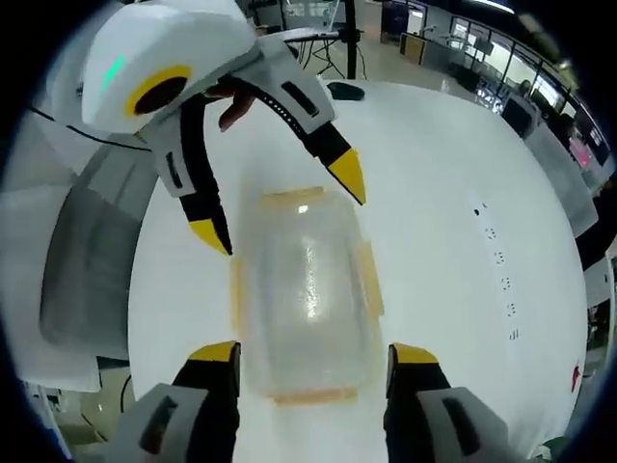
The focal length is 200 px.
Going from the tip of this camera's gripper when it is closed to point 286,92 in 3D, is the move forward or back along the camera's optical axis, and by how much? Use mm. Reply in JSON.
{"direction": "back", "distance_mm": 43}

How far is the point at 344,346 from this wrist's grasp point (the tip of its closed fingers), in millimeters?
91

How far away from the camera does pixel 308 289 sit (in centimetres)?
22.4

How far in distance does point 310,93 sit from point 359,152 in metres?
0.243

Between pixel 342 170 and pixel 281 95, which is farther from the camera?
pixel 342 170

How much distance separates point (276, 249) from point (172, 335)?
0.620 feet

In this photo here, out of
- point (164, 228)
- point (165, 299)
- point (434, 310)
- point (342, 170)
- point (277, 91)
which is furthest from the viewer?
point (164, 228)

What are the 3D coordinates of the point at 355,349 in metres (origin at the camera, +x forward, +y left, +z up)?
(0.195, -0.049, -0.111)

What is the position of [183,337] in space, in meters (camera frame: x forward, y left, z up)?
(0.208, 0.164, -0.118)

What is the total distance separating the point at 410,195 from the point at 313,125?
0.722 feet

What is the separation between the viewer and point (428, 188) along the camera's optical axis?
10.59 inches

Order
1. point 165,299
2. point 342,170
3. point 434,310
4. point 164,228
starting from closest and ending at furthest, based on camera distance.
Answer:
1. point 342,170
2. point 434,310
3. point 165,299
4. point 164,228

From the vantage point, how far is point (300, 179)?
11.29 inches

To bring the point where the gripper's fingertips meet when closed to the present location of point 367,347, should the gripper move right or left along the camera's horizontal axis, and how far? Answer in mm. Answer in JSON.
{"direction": "right", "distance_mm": 52}

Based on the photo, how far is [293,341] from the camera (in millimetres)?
203

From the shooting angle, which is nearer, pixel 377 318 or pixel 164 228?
pixel 377 318

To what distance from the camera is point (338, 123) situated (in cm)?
34.2

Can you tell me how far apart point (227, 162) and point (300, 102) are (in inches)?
11.03

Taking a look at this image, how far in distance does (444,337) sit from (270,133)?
0.432 metres

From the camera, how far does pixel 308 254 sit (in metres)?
0.241

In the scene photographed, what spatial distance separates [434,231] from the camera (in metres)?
0.241

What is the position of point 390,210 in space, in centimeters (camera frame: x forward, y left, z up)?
(25.7, -11.0, 4.8)

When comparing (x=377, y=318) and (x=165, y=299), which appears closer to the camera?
(x=377, y=318)

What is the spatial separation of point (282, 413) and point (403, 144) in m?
0.450

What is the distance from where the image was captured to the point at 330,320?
0.210 m

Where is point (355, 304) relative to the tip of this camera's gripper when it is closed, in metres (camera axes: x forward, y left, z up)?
(0.087, -0.039, -0.009)

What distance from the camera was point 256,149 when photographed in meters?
0.325
